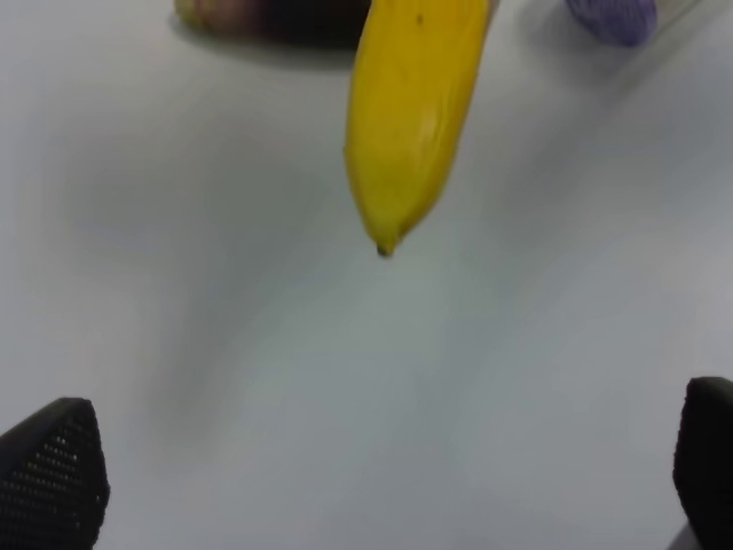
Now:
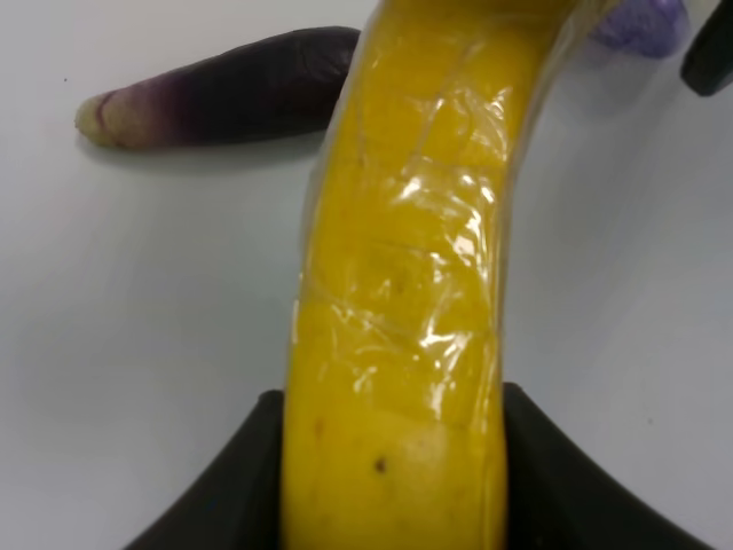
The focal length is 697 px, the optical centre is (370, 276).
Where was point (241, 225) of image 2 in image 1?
[285, 109]
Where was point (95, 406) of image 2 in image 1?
[135, 223]
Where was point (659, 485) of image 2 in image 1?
[564, 365]
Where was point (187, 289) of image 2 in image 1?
[231, 149]
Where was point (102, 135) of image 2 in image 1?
[195, 13]
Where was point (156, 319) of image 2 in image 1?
[200, 167]
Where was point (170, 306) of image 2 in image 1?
[214, 159]
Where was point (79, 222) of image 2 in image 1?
[156, 81]
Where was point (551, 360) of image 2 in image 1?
[504, 258]
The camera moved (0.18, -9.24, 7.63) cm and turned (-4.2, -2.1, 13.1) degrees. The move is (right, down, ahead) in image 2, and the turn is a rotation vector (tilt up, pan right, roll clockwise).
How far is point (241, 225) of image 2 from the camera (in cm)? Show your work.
Same point in image 1: (285, 109)
Lens distortion: small
Without the rotation = (285, 109) rotated by (4.2, 2.1, -13.1) degrees = (267, 77)
Disparity in y = 77 - 225 = -148 px
Pixels from centre = 77 - 276 = -199 px
Depth = (focal length * move down - pixels from centre * move ahead) / disparity = (697 * (-9.24) - (-199) * 7.63) / (-148) = (-6440.28 - (-1518.37)) / (-148) = -4921.91 / (-148) = 33.3 cm
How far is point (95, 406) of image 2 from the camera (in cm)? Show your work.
Same point in image 1: (135, 223)
Lens distortion: small
Without the rotation = (135, 223) rotated by (4.2, 2.1, -13.1) degrees = (150, 224)
Disparity in y = 224 - 406 = -182 px
Pixels from centre = 224 - 276 = -52 px
Depth = (focal length * move down - pixels from centre * move ahead) / disparity = (697 * (-9.24) - (-52) * 7.63) / (-182) = (-6440.28 - (-396.76)) / (-182) = -6043.52 / (-182) = 33.2 cm
